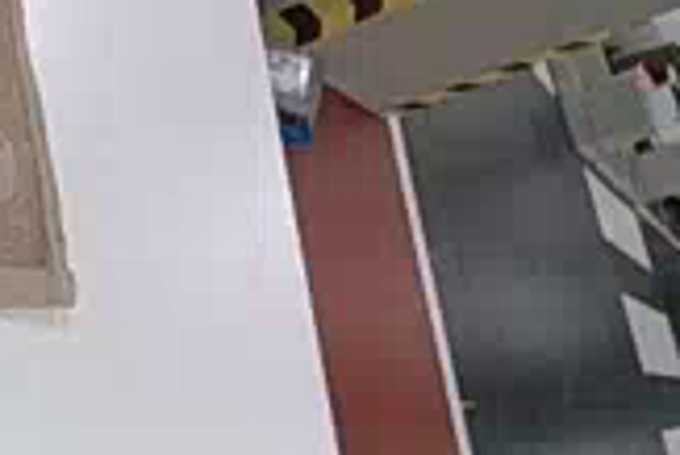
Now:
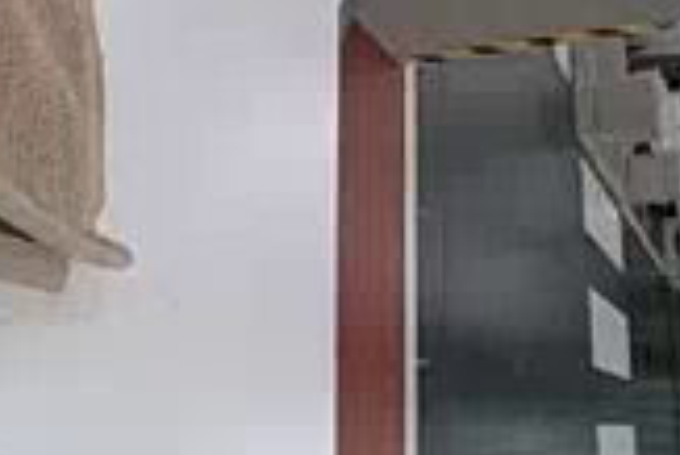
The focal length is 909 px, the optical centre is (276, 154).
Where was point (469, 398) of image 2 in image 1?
[522, 430]
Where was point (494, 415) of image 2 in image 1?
[553, 443]
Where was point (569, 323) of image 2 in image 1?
[610, 334]
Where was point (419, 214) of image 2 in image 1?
[433, 259]
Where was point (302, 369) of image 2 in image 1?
[304, 447]
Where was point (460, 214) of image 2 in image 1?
[475, 250]
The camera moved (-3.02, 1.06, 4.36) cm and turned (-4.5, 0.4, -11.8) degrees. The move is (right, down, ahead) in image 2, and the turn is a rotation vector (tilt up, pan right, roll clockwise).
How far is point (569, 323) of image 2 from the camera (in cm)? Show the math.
Match in image 1: (610, 334)
Lens distortion: small
With the camera's turn undone = (610, 334) rotated by (4.5, -0.4, 11.8) degrees = (562, 323)
Shift in x = 562 - 569 = -7 px, too small to triangulate
Estimated depth ≈ 557.2 cm
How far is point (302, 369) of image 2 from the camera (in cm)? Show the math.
Match in image 1: (304, 447)
Lens distortion: small
With the camera's turn undone = (304, 447) rotated by (4.5, -0.4, 11.8) degrees = (245, 369)
Shift in x = 245 - 302 = -57 px
Pixels from centre = 245 - 276 = -31 px
Depth = (focal length × move right - pixels from centre × move ahead) / shift = (909 × (-3.02) - (-31) × 4.36) / (-57) = (-2745.18 - (-135.16)) / (-57) = -2610.02 / (-57) = 45.8 cm
